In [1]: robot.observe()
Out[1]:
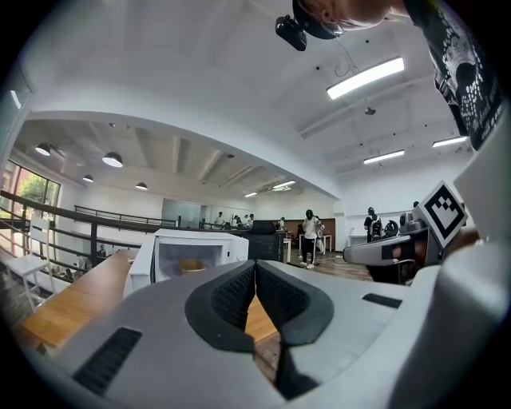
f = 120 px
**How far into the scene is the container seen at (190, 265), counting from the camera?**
0.56 m

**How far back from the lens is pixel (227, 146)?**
1.61 m

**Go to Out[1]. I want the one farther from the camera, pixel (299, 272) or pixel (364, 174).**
pixel (364, 174)

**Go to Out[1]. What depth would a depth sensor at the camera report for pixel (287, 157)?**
2.37 m

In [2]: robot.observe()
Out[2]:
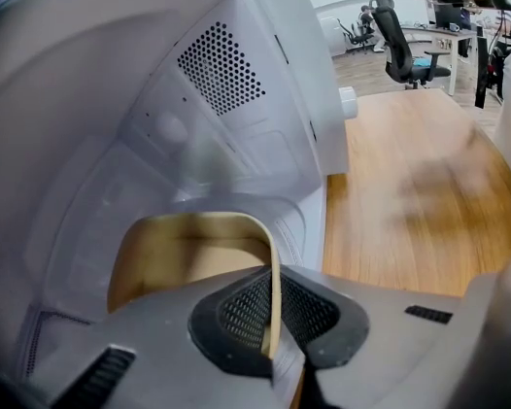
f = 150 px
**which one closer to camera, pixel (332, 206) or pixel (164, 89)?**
pixel (164, 89)

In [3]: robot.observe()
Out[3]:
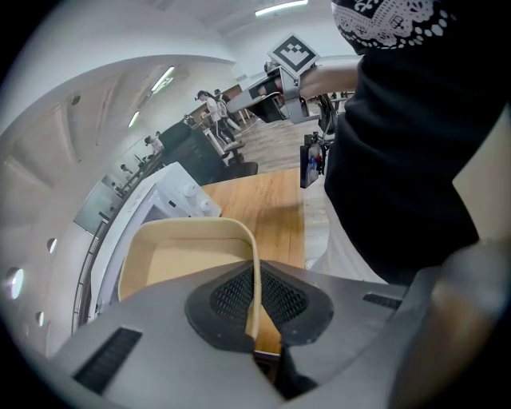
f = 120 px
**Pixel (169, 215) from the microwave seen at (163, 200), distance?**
0.05 m

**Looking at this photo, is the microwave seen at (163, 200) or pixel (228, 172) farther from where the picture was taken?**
pixel (228, 172)

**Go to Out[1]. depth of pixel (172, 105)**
1.12 m

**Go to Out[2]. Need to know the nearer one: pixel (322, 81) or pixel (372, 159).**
pixel (322, 81)

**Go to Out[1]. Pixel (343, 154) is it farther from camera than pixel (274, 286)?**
yes

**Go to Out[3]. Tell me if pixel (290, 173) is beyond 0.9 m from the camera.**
no

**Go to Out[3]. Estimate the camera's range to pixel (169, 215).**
0.29 m

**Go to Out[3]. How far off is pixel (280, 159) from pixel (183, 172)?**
1.80 m

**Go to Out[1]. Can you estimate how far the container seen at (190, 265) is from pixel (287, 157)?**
2.44 m

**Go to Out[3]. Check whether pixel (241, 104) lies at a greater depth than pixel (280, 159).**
no

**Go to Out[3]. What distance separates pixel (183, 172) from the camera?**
0.30 m

